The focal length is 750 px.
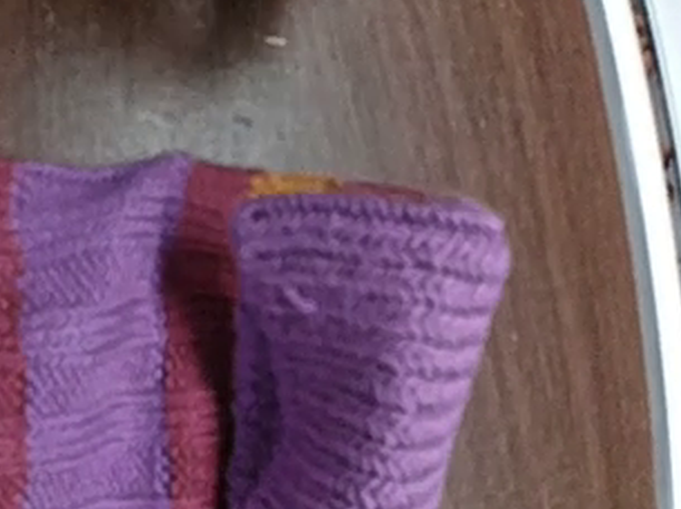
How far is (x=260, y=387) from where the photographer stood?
0.090 m

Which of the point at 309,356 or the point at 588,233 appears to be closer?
the point at 309,356

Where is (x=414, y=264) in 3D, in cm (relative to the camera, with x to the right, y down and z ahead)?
(0.7, 0.1, 7.6)

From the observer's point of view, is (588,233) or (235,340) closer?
(235,340)

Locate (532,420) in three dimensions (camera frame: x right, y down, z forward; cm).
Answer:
(3.4, 2.9, 12.8)

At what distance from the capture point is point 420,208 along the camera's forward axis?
0.252 ft

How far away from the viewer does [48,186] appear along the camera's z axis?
0.281ft

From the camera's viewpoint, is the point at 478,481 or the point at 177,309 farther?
the point at 478,481

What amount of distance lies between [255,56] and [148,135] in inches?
0.81

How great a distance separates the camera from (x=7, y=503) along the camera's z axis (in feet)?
0.252

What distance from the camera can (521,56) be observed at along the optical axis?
5.30 inches

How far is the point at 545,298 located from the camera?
132 mm

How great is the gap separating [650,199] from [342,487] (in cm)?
10.4

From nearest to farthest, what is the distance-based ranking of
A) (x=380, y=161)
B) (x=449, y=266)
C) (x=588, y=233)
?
(x=449, y=266)
(x=380, y=161)
(x=588, y=233)

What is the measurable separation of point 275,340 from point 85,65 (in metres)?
0.044

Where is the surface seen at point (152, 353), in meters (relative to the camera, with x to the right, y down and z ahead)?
(-0.023, 0.012, 0.090)

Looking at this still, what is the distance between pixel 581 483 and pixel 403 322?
0.261ft

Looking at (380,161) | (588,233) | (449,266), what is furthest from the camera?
(588,233)

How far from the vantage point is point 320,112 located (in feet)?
0.363

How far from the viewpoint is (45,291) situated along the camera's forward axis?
8.2 centimetres

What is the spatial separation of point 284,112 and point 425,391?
0.161ft

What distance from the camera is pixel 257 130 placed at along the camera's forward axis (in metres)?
0.105

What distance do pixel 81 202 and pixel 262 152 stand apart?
2.9cm
